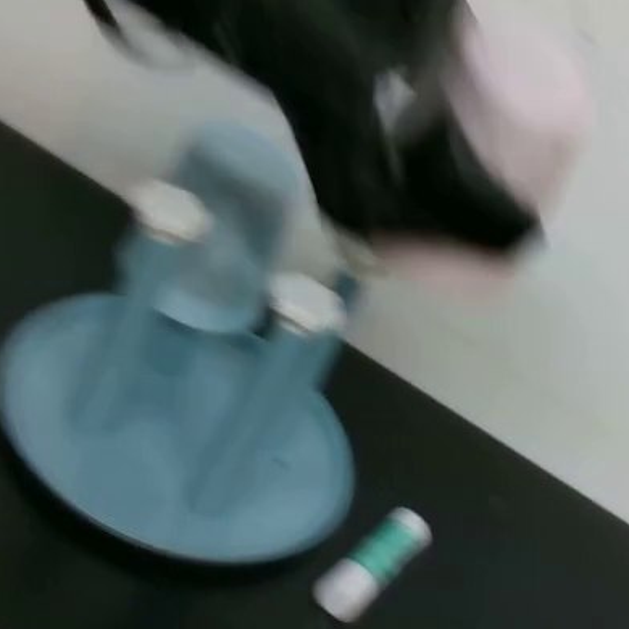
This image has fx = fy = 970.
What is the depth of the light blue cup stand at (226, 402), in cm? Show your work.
Real span ≈ 17.7 cm
Edge pixels: (44, 308), (352, 468)
Apparent span = √((352 − 44)² + (468 − 308)²) = 347 px
Distance = focal length × real span ÷ apparent span = 970 × 17.7 ÷ 347 = 49.5 cm
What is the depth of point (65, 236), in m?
0.556
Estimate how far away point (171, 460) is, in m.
0.476
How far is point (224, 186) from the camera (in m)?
0.429
